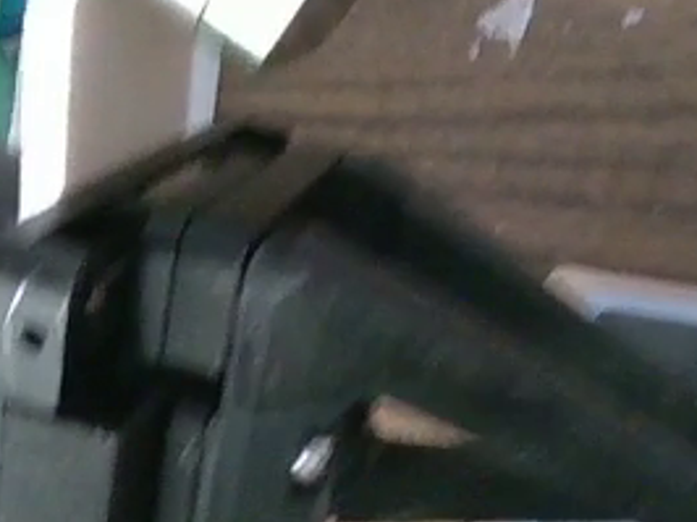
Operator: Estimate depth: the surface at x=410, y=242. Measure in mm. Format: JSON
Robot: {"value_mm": 160}
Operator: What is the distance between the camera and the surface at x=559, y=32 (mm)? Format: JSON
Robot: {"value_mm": 266}
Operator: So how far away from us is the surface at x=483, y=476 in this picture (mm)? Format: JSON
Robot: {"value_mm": 175}
